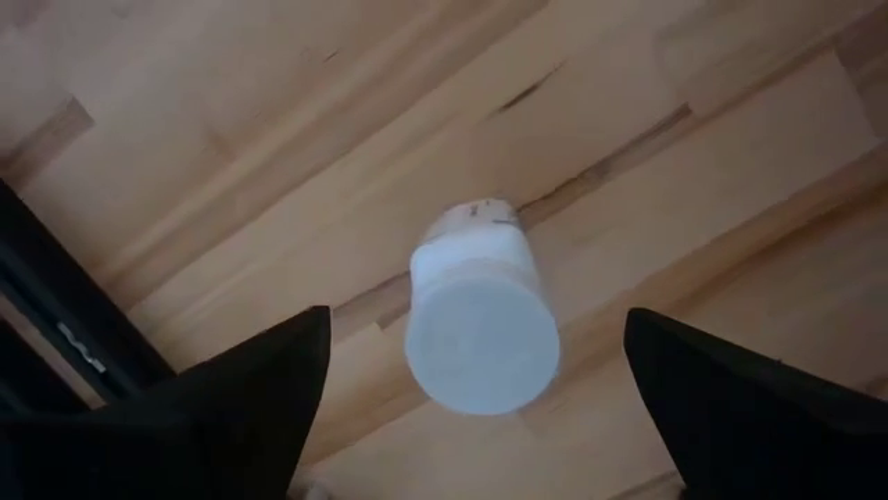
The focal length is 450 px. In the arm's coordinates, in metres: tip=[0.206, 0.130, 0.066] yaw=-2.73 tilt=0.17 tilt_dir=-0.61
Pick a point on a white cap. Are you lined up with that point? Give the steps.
White cap: at (483, 334)
Spot straight below the gripper: (488, 332)
Offset right in the image ≈ -0.002 m
Offset up in the image ≈ 0.001 m
Image right, in the arm's axes = (cos(yaw), sin(yaw)) = (cos(-2.73), sin(-2.73)) = (-0.916, -0.400)
Image up, in the arm's axes = (-sin(yaw), cos(yaw)) = (0.400, -0.916)
Move = offset right · image right + offset up · image up = -0.002 · (-0.916, -0.400) + 0.001 · (0.400, -0.916) = (0.002, 0.000) m
New position = tip + move = (0.206, 0.130) + (0.002, 0.000) = (0.208, 0.130) m
Length of the move = √(0.002² + 0.000²) = 0.002 m
Lined up (within 0.02 m)? 0.002 < 0.02, so yes
